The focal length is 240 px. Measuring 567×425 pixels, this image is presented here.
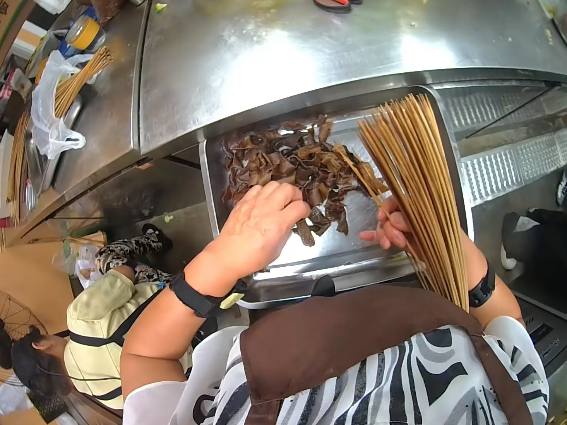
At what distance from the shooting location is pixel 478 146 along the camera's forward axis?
854 mm

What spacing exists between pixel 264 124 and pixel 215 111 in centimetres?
9.3

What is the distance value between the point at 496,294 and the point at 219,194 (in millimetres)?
443

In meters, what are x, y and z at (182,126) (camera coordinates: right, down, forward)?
(-0.144, -0.121, 0.302)

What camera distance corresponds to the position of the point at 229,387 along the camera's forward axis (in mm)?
168

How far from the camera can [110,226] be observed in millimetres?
1191

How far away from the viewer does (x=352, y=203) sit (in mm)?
354

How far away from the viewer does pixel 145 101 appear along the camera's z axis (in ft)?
1.054

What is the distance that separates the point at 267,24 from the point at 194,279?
368 millimetres

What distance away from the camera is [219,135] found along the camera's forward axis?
1.234ft

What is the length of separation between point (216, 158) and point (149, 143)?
0.115 m

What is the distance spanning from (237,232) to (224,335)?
0.469 ft

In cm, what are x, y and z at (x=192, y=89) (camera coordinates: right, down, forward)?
(-13.5, -18.0, 30.0)

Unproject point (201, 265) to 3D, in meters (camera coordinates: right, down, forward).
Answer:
(-0.095, 0.062, 0.264)

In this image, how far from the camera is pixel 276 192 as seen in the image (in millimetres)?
282

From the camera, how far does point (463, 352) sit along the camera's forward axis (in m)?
0.141

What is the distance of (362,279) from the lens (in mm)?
340
